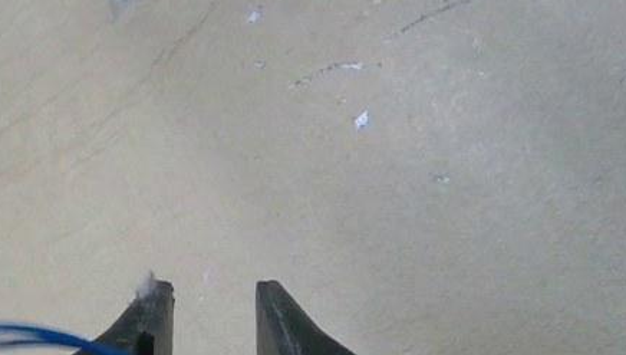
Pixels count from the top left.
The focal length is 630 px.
What's the distance from my viewpoint to the point at (372, 339)? 20.8 cm.
What's the camera depth reading for the point at (376, 286)? 21.2 cm.
So is the point at (494, 260) further from the camera than 13 cm, would you say? Yes or no? Yes.
Is the point at (573, 312) further away from the camera than the point at (339, 84)? Yes or no? No.
